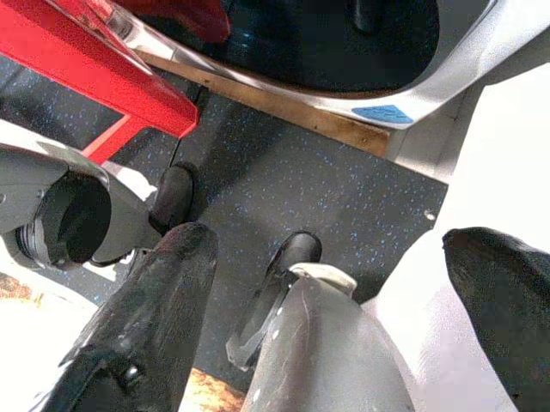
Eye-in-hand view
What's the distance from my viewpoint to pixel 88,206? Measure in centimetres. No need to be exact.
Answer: 28 cm from the camera.
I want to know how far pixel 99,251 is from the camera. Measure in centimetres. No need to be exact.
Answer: Approximately 33 cm.
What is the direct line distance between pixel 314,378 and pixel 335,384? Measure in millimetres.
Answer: Looks like 8 mm.
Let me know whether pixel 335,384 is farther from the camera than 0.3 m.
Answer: No
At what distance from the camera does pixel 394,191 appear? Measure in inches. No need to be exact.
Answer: The camera is 24 in from pixel 394,191.
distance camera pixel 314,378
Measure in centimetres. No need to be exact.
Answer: 13 cm or so.
